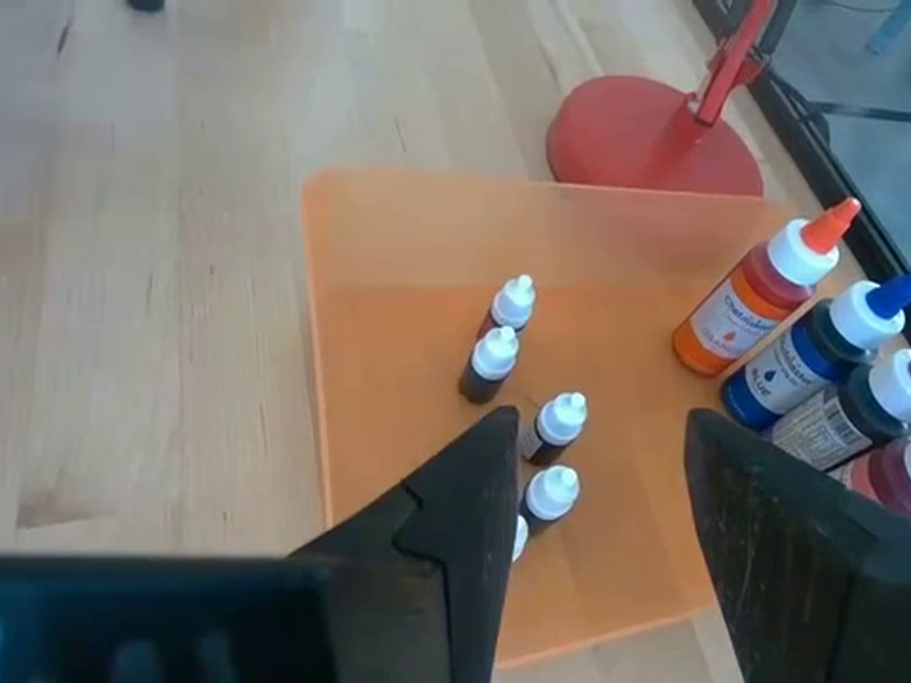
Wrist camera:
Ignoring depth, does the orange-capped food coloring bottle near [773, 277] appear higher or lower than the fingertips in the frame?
The orange-capped food coloring bottle near [773, 277] is higher in the frame.

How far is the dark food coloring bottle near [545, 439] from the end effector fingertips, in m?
The fingertips are 0.148 m from the dark food coloring bottle near [545, 439].

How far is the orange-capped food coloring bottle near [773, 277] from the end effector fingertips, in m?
0.210 m from the fingertips.

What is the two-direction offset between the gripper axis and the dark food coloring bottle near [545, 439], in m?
The alignment correction needed for the dark food coloring bottle near [545, 439] in the gripper's frame is 0.011 m to the left and 0.072 m down.

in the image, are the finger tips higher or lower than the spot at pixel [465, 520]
The finger tips are higher in the image.

